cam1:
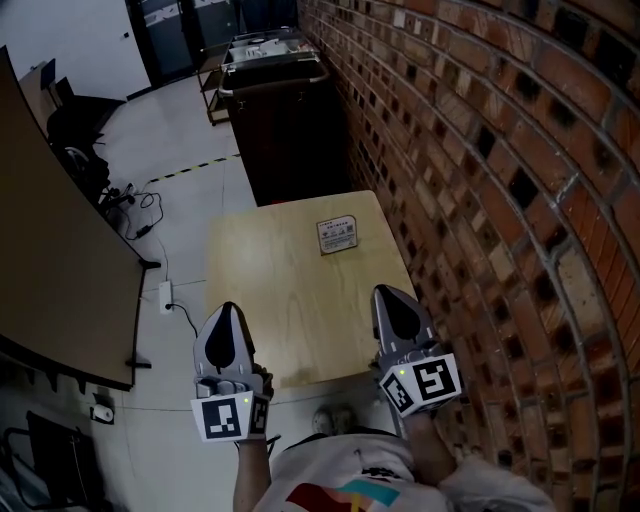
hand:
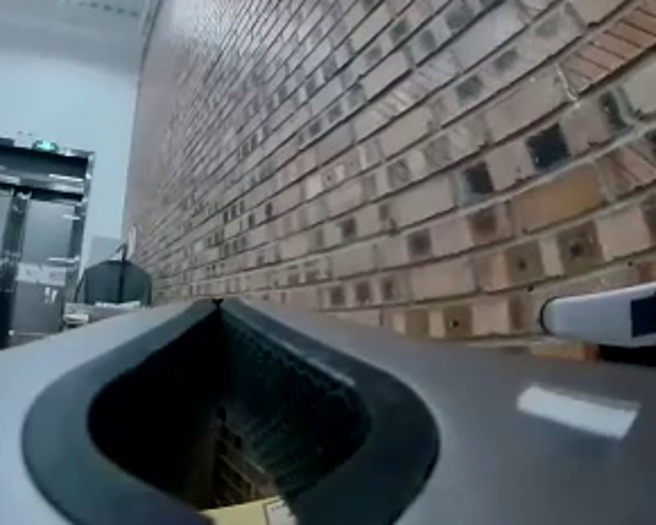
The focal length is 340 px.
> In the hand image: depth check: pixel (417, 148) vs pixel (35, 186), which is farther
Pixel (35, 186)
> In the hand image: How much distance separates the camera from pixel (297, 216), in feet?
2.7 feet
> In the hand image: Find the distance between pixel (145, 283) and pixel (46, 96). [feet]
12.0 feet
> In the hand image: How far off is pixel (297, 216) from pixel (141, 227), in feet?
7.6 feet
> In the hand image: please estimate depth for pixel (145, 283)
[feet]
6.7 feet
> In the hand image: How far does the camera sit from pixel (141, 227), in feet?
8.5 feet
